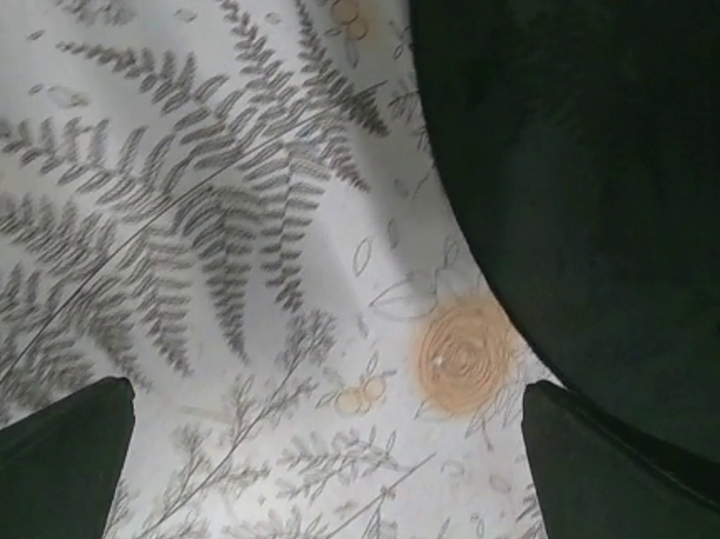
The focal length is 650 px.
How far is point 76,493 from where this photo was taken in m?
0.115

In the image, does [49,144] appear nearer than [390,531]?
Yes

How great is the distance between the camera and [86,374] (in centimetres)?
18.2

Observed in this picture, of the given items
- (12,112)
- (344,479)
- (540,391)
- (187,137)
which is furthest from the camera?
(344,479)

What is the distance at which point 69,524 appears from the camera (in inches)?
4.39

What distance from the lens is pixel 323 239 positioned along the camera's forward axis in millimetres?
209

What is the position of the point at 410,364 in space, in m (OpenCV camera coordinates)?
(0.018, 0.034, 0.229)

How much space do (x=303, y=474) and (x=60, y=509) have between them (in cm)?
11.5

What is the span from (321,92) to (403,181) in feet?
0.130

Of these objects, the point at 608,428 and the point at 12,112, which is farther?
the point at 12,112

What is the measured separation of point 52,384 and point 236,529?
76mm

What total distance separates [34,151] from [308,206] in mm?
79

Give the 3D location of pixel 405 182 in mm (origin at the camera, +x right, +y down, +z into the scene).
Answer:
(15, -29, 220)

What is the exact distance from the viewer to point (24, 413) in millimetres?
175

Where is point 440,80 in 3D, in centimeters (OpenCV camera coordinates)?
(2.6, -6.2, 22.0)

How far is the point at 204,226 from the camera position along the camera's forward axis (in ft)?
0.630

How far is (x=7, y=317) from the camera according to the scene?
6.74 inches

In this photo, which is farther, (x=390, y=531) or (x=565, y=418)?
(x=390, y=531)

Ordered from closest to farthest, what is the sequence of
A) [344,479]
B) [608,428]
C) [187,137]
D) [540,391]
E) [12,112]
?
[608,428] → [540,391] → [12,112] → [187,137] → [344,479]

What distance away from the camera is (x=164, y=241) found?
0.187 metres

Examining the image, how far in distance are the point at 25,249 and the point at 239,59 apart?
0.080 metres

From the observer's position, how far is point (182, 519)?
7.83 inches

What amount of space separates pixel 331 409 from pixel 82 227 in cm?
9.8
